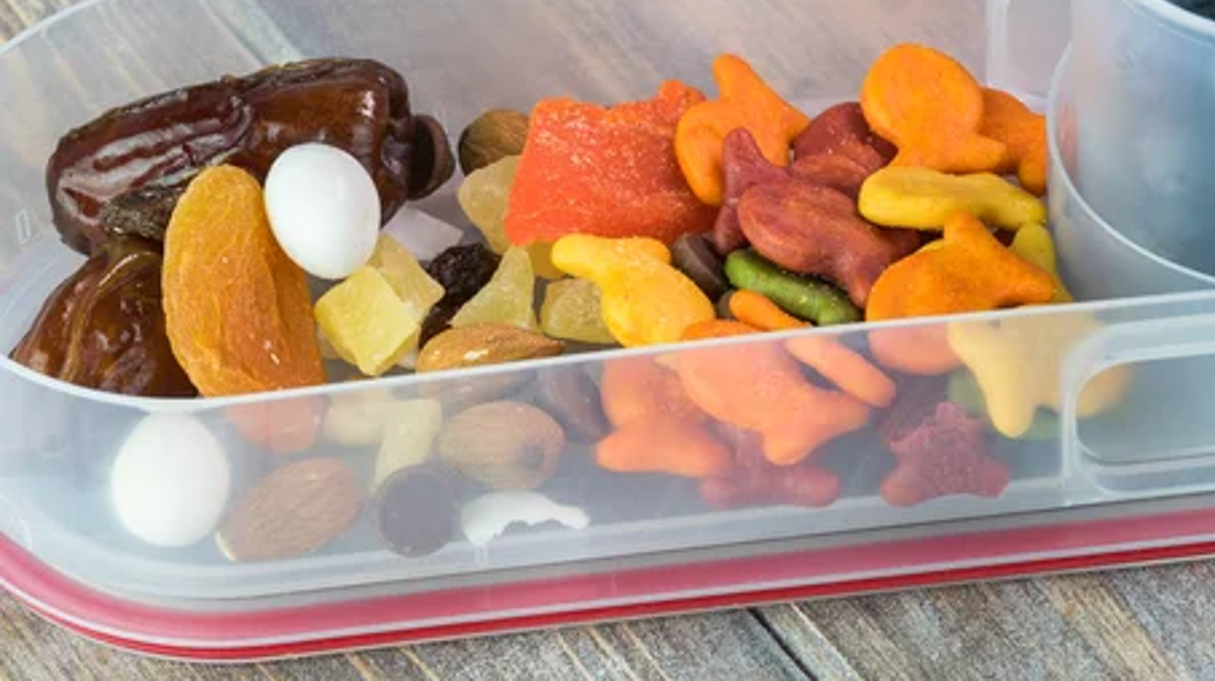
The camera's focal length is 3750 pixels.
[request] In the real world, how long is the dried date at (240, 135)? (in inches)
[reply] 2.1 inches or so.
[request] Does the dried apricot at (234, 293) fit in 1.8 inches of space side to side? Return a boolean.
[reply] true
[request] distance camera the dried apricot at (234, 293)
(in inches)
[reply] 19.2 inches, roughly.
